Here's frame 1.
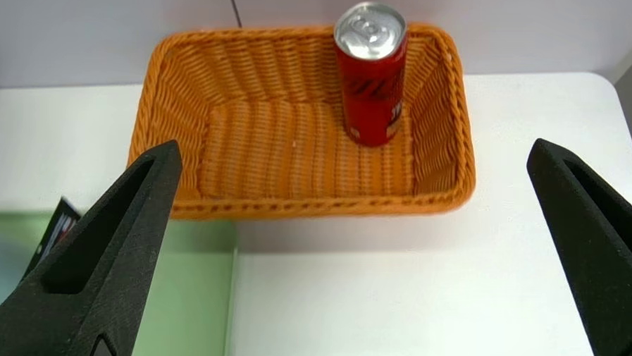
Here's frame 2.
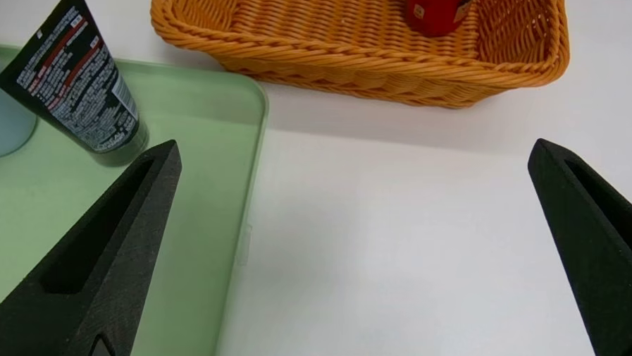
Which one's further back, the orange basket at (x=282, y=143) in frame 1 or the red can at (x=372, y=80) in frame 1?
the orange basket

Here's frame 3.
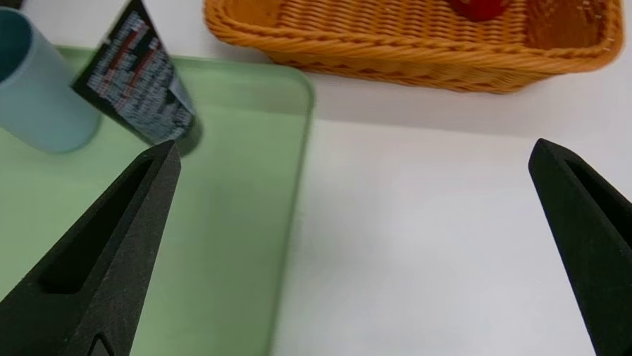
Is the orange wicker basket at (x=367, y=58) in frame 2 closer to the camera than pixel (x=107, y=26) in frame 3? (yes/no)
yes

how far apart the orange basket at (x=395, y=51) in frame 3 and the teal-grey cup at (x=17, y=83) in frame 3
25 centimetres

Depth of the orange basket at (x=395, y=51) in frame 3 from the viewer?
31 centimetres

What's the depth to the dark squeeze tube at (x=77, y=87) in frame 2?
28 centimetres

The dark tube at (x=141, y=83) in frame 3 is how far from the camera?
31 centimetres

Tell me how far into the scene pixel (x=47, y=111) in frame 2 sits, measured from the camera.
27 centimetres

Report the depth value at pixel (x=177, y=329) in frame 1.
42 centimetres

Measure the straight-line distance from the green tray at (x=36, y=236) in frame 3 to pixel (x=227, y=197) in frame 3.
16 centimetres

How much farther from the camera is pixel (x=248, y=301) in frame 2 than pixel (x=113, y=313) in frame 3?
24 centimetres

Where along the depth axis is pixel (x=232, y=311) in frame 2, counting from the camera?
32 centimetres

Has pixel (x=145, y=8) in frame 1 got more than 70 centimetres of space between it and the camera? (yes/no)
no

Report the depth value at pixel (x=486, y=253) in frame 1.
43 centimetres

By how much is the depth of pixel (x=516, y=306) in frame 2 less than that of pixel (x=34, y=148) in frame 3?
6 centimetres

